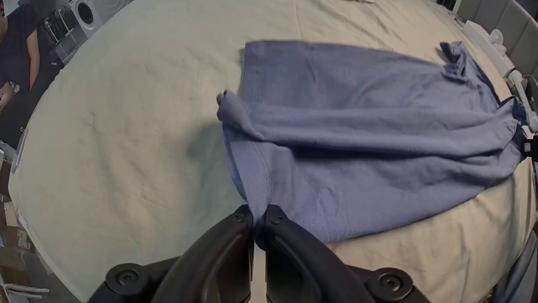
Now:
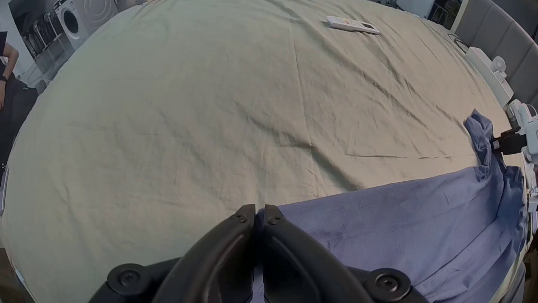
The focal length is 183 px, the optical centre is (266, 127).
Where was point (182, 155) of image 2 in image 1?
[204, 69]
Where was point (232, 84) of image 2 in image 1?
[245, 29]
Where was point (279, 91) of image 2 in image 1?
[282, 31]
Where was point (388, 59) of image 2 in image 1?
[379, 18]
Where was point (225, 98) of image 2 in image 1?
[240, 36]
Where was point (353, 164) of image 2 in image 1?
[342, 73]
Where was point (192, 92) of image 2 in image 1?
[213, 35]
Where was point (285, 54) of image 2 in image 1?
[288, 11]
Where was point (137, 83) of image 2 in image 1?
[165, 36]
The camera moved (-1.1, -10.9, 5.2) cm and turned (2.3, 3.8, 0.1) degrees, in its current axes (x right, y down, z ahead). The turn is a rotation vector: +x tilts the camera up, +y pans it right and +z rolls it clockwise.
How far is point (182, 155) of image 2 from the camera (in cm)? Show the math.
In image 1: (204, 69)
Lens distortion: too large to triangulate
Estimated depth ≈ 20.0 cm
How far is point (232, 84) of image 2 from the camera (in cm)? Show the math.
In image 1: (245, 29)
Lens distortion: too large to triangulate
Estimated depth ≈ 26.7 cm
